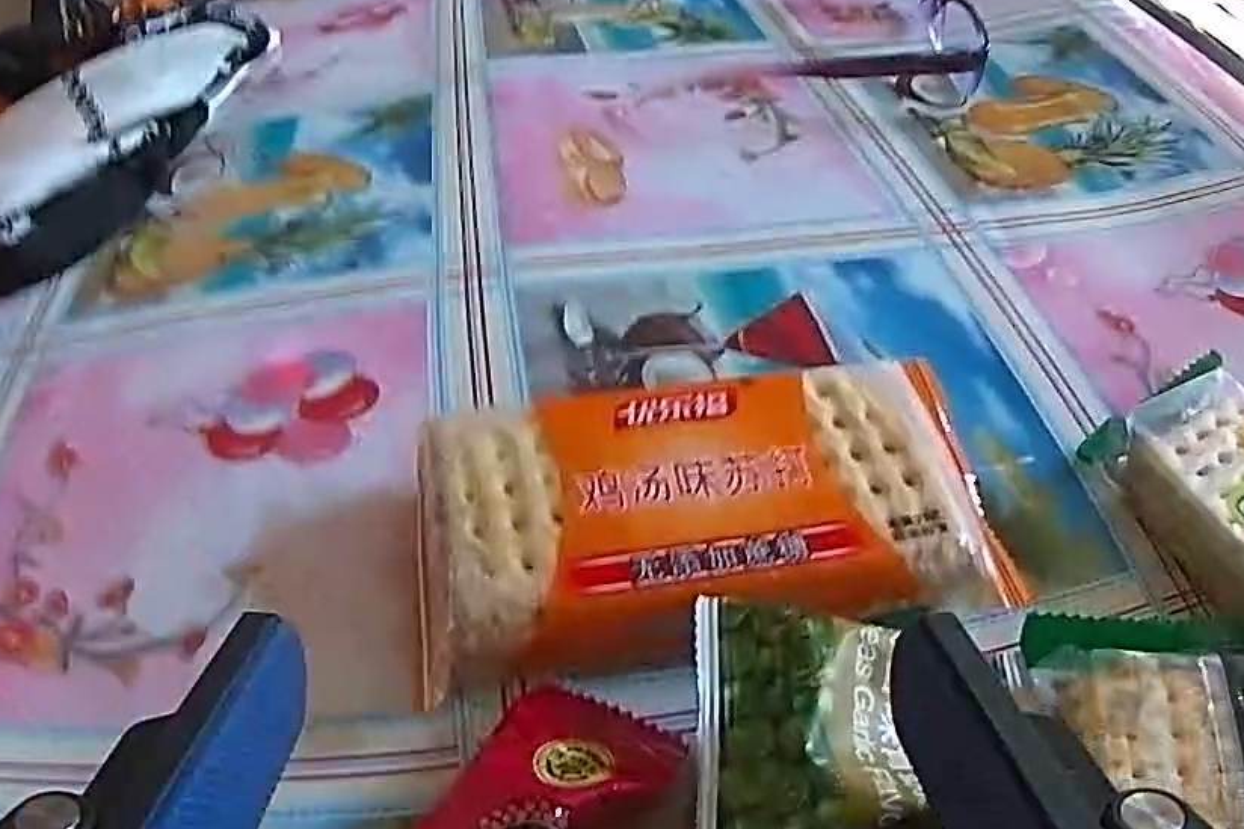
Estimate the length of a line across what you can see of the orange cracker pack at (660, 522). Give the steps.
Physical size ≈ 11.4 cm
Opposite edges: (421, 564), (969, 469)
Apparent size = sqrt((969 - 421)^2 + (564 - 469)^2) = 556 px
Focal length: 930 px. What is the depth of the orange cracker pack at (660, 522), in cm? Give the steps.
Distance = focal length * physical size / apparent size = 930 * 11.4 / 556 = 19.1 cm
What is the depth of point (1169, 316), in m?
0.244
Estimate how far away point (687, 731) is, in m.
0.162
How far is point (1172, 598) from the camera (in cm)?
17.5
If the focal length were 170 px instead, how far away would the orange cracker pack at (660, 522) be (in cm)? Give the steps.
Distance = focal length * physical size / apparent size = 170 * 11.4 / 556 = 3.5 cm
